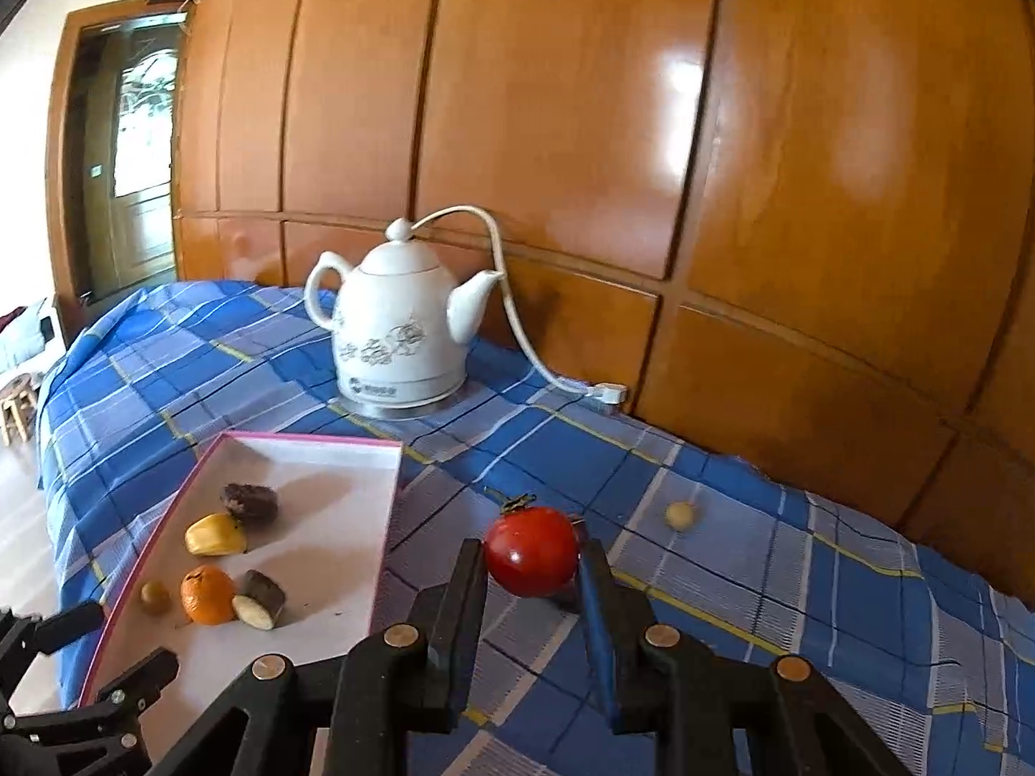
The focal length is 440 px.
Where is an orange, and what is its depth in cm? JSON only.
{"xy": [207, 588], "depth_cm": 21.1}
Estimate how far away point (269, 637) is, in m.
0.227
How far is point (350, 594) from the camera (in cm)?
26.9
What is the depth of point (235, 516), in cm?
27.5
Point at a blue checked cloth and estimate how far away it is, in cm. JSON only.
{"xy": [541, 746], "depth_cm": 20.8}
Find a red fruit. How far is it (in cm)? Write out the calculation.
Pixel: (529, 546)
Edges: (484, 551), (578, 551)
Size in pixels = 578 - 484 = 94 px
True size: about 2.4 cm
Depth = focal length * true size / size in pixels = 440 * 2.4 / 94 = 11.2 cm
